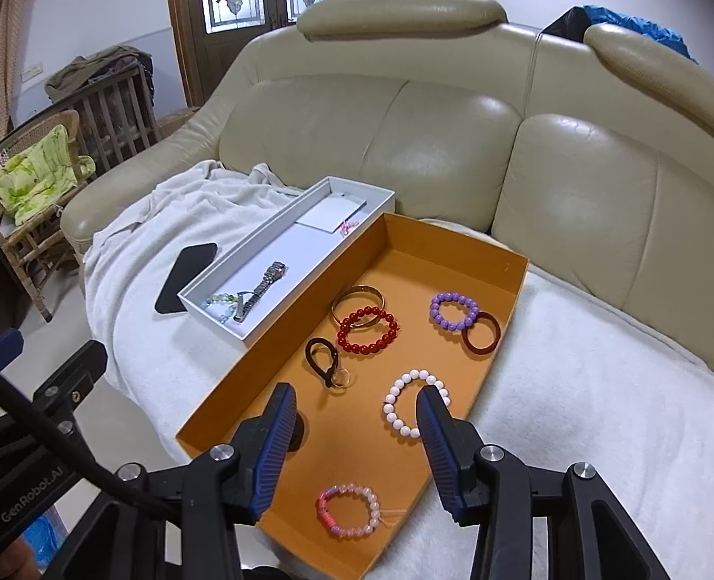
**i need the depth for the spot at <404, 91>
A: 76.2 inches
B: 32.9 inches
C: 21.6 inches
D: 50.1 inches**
C

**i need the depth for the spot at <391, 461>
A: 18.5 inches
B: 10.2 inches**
B

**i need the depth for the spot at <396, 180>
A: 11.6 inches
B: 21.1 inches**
B

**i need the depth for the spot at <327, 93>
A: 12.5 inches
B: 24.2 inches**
B

